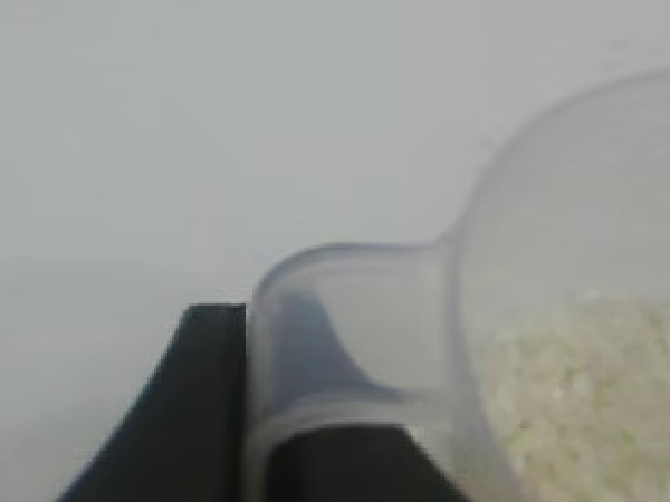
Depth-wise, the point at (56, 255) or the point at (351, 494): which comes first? the point at (351, 494)
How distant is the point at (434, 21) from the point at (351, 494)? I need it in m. about 0.263 m
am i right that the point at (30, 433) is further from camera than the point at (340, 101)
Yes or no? no
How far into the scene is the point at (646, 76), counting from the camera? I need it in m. about 0.300 m
